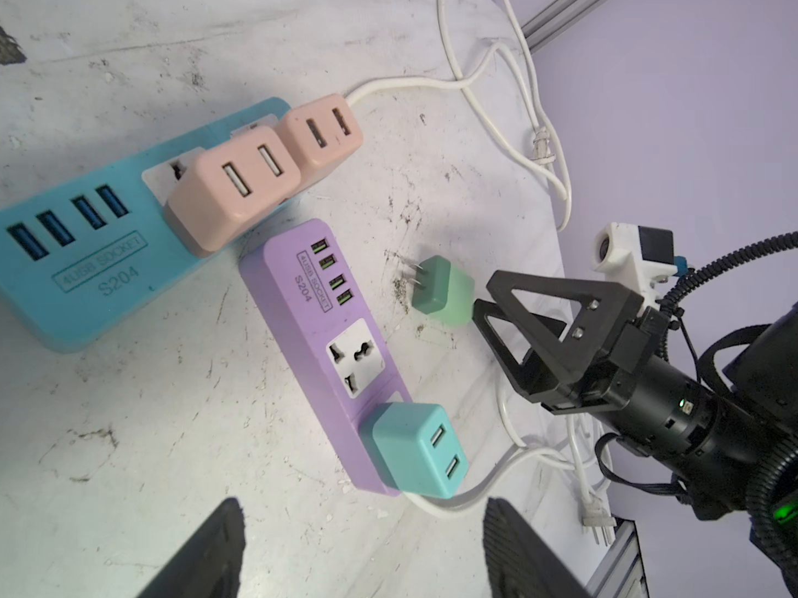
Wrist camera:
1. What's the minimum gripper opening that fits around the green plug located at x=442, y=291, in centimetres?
The green plug located at x=442, y=291: about 5.1cm.
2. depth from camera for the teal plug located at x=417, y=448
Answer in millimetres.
It's about 179mm away.
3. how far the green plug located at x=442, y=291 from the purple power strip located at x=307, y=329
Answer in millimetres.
132mm
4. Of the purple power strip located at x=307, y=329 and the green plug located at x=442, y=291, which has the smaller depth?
The purple power strip is nearer.
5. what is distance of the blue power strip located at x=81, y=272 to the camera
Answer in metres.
About 0.138m from the camera.
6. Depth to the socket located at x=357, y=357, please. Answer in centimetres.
It's 22.3cm away.
